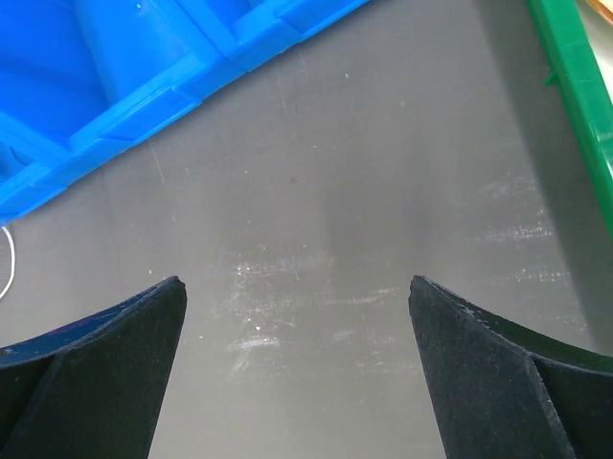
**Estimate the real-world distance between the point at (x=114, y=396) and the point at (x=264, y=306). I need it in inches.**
I get 7.8 in.

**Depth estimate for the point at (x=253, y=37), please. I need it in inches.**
I'd estimate 8.7 in.

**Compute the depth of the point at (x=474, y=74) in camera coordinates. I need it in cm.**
Roughly 22.9 cm.

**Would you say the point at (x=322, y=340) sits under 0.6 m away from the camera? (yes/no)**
Yes

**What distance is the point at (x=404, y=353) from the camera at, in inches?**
Approximately 10.0 in.

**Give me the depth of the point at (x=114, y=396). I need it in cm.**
Its depth is about 9.2 cm.

